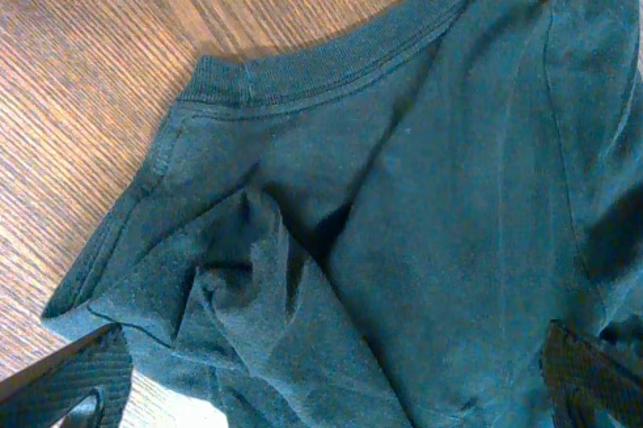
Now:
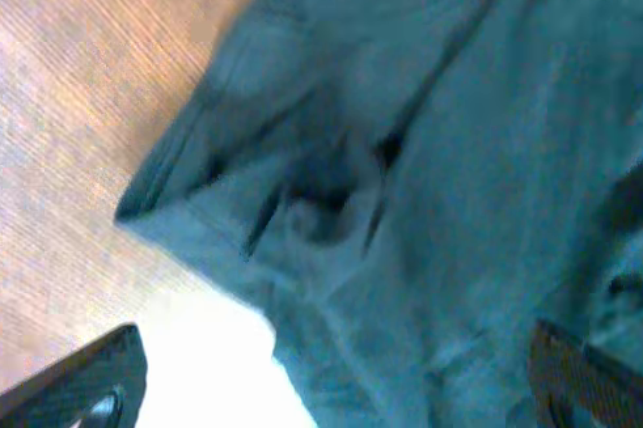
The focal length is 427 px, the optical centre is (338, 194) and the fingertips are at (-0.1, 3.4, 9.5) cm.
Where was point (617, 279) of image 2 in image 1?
[611, 327]
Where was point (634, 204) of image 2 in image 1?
[615, 247]
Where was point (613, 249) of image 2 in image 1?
[600, 297]
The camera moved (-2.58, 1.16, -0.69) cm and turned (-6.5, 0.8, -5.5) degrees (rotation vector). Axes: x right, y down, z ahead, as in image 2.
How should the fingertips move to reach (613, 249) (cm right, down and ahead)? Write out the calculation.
Same point in image 1: (600, 297)
Lens distortion: small
With the camera's turn undone = (600, 297) rotated by (6.5, -0.8, 5.5) degrees = (577, 270)
Parallax in x = 577 - 613 = -36 px
Pixels from centre = 577 - 338 = 239 px
Depth = (focal length * move right - pixels from centre * move ahead) / parallax = (427 * (-2.58) - 239 * (-0.69)) / (-36) = (-1101.66 - (-164.91)) / (-36) = -936.75 / (-36) = 26.0 cm
Right of the camera ≈ 16.9 cm
Down from the camera ≈ 3.4 cm
From the fingertips = (right, down, depth) - fingertips = (16.9, 3.4, 26.0) - (-0.1, 3.4, 9.5) = (17.0, 0.0, 16.5) cm
Between the fingers? no
